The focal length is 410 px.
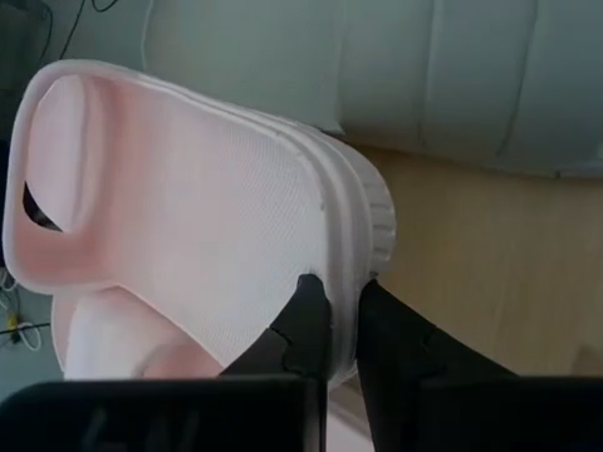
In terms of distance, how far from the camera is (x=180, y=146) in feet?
0.471

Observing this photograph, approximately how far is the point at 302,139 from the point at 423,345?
6.0 cm

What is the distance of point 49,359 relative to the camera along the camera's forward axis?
2.028m

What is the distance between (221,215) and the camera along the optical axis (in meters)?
0.131

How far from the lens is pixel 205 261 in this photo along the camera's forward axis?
0.139 metres

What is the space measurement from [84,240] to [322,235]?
0.436 ft

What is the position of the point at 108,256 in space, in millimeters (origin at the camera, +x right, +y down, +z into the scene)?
(-85, 14, 179)

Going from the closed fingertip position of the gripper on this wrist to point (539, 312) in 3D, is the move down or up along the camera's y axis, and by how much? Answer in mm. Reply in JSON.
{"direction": "down", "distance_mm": 36}

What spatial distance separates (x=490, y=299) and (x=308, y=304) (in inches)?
9.13

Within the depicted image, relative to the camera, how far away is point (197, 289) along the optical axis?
141 millimetres

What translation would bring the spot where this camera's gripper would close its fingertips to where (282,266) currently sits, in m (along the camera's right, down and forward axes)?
(-0.016, -0.009, 0.002)

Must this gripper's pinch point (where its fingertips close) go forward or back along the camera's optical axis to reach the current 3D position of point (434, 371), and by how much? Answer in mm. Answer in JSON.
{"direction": "back", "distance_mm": 50}

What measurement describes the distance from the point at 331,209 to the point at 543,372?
241mm

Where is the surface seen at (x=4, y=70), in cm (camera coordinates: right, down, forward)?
(-170.4, -88.9, 231.3)

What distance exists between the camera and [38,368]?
2.076m

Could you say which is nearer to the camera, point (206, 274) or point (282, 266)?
point (282, 266)

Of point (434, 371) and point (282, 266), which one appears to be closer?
point (434, 371)

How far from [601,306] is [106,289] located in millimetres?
281

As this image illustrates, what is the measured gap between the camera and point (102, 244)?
0.181 meters

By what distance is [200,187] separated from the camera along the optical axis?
13.8 cm

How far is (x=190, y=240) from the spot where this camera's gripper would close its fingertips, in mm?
63

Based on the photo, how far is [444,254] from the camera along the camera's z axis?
0.949 feet

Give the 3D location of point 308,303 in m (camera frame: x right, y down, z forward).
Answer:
(0.001, 0.016, 0.086)

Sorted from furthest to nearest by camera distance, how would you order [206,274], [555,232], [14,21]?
[14,21] → [555,232] → [206,274]

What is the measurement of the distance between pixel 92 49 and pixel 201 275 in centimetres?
227.8

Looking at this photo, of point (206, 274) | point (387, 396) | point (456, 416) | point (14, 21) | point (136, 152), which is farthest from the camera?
point (14, 21)
